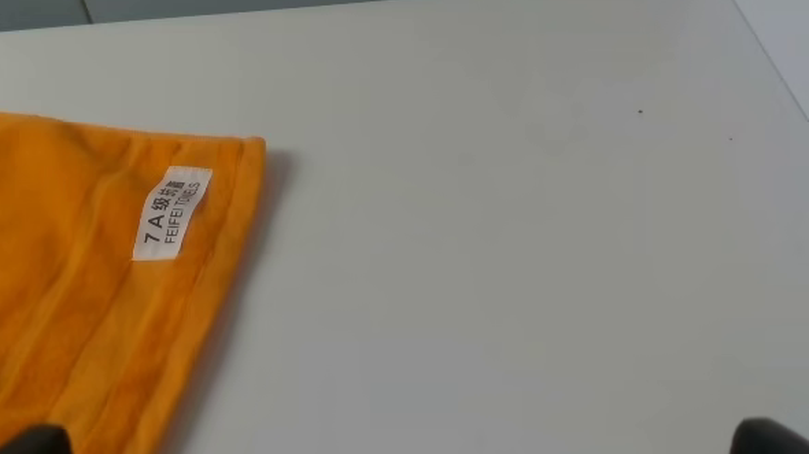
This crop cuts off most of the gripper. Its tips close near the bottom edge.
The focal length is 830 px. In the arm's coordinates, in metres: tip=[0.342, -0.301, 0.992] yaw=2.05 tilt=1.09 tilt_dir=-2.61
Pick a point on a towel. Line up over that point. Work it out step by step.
Towel: at (41, 287)
Where the gripper would land: below the image
Error right in the image ≈ -0.200 m
Error up in the image ≈ 0.225 m
Image right, in the arm's axes = (cos(yaw), sin(yaw)) = (cos(2.05), sin(2.05)) = (-0.461, 0.887)
Image up, in the arm's axes = (-sin(yaw), cos(yaw)) = (-0.887, -0.461)
Move = error right · image right + error up · image up = -0.200 · (-0.461, 0.887) + 0.225 · (-0.887, -0.461) = (-0.107, -0.281) m
New position = tip + move = (0.342, -0.301) + (-0.107, -0.281) = (0.235, -0.582) m
Length of the move = √((-0.107)² + (-0.281)²) = 0.301 m
Lined up before the move (within 0.02 m)? 0.301 ≥ 0.02, so no
